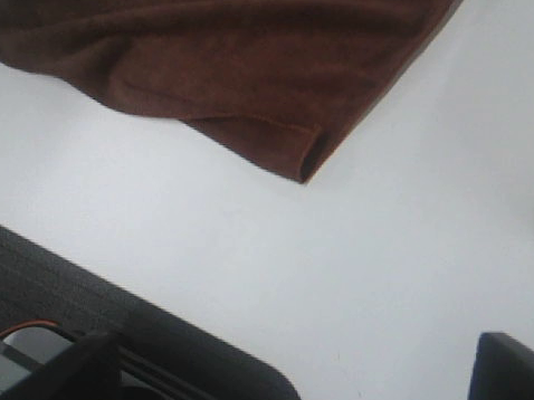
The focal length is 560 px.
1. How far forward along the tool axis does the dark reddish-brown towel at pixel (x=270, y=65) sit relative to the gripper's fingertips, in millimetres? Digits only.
356
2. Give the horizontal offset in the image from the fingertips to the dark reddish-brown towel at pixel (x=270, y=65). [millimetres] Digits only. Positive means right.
-12
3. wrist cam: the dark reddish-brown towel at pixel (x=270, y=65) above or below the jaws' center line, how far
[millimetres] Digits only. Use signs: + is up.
34
